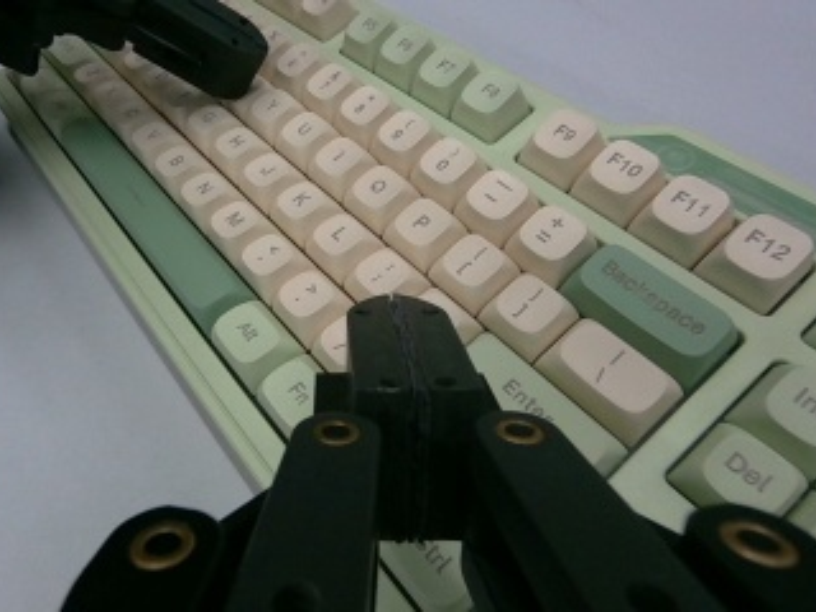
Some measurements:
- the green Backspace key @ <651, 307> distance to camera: 12.6 centimetres
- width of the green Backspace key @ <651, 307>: 1.8 centimetres
